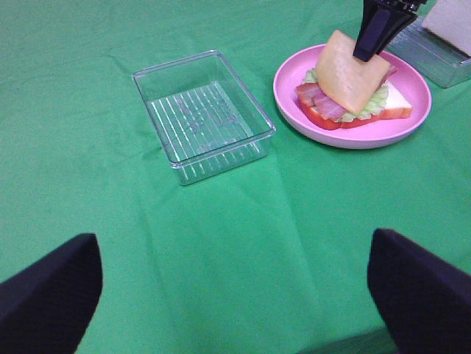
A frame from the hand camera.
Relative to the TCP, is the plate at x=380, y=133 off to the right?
yes
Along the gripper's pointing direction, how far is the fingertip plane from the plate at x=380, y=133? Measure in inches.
14.0 inches
